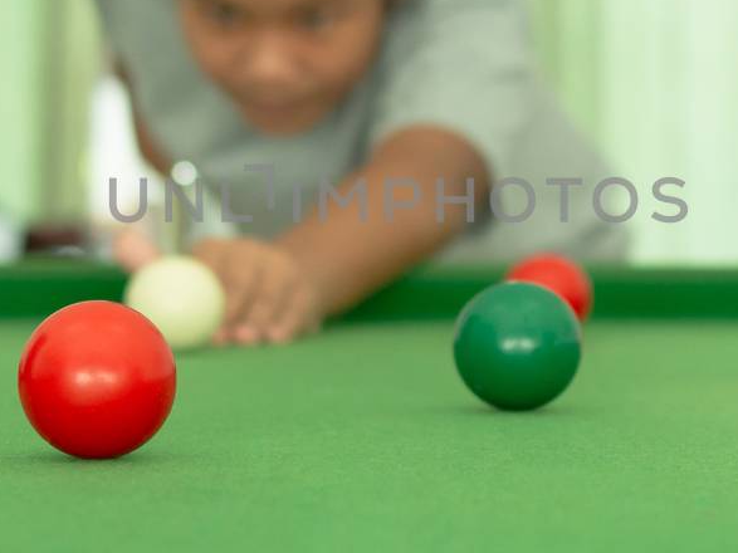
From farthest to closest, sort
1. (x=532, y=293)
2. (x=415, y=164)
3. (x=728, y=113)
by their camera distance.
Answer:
(x=728, y=113), (x=415, y=164), (x=532, y=293)

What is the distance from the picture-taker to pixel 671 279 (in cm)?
241

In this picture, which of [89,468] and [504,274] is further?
[504,274]

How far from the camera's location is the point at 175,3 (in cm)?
284

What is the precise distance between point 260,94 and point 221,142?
342mm

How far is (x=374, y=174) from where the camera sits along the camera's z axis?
7.79 feet

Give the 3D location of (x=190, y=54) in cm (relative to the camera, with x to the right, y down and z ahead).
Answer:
(-31, -38, 287)

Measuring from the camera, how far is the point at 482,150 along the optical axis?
249 centimetres

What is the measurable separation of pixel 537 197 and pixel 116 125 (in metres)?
3.38

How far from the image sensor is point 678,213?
6.07 meters

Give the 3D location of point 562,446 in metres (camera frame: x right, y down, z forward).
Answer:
(0.14, 0.12, 1.23)

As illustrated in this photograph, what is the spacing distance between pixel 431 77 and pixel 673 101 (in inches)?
146

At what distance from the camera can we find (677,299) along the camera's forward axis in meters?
2.40

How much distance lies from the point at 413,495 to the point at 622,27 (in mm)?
5247

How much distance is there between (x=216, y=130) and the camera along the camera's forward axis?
2.95 meters

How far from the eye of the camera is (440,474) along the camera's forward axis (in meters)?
1.10

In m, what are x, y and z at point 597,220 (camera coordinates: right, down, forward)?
(0.42, -0.10, 3.08)

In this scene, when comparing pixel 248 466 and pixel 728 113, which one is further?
pixel 728 113

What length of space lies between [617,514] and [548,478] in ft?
0.46

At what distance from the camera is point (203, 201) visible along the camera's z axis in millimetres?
5636

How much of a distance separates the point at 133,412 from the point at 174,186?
2.18 metres

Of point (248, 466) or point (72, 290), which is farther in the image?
point (72, 290)

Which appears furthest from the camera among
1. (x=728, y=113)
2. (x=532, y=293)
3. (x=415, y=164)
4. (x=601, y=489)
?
(x=728, y=113)
